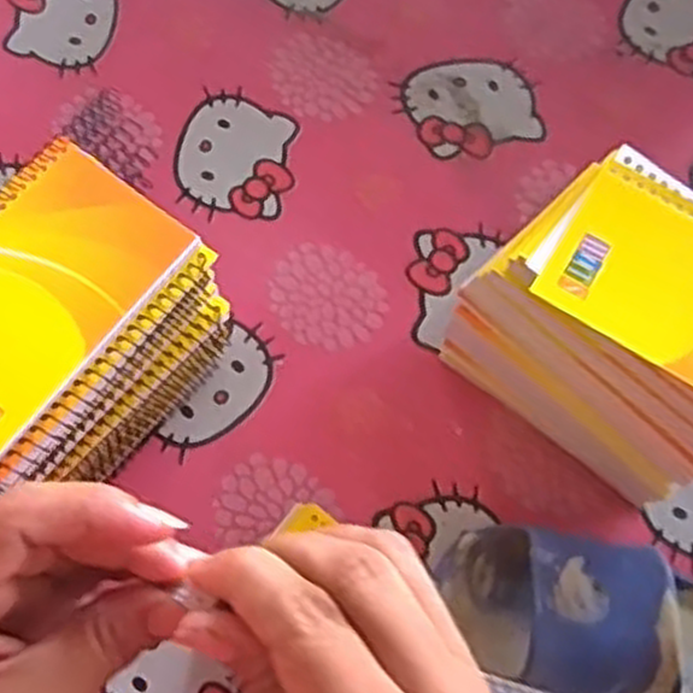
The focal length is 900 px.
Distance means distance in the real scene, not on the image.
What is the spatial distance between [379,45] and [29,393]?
0.359 m

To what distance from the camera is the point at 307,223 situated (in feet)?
1.765

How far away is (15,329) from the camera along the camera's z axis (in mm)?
350

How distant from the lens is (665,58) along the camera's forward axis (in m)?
0.620

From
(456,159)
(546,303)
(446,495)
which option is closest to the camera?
(546,303)

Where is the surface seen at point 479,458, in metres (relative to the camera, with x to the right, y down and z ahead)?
(0.068, 0.060, 0.507)

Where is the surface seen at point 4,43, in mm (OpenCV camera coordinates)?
(-221, -197, 545)

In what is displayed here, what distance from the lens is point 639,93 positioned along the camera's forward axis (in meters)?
0.606

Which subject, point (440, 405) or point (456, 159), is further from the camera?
point (456, 159)

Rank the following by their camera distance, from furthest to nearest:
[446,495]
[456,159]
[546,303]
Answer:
1. [456,159]
2. [446,495]
3. [546,303]

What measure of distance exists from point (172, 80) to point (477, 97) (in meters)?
0.194

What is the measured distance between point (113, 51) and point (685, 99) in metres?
0.368

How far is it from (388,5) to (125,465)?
0.351 meters

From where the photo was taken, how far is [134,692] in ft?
1.419

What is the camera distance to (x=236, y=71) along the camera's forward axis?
564 mm

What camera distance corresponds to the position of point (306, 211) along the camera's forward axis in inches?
21.25

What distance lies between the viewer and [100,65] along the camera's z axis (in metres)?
0.551

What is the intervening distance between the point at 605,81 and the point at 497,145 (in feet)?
0.289

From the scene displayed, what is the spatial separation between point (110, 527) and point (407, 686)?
85mm

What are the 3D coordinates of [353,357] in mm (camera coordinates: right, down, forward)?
(2, 6, 513)

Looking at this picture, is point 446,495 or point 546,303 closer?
point 546,303

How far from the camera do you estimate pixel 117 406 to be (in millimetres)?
393

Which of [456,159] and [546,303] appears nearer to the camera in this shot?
[546,303]
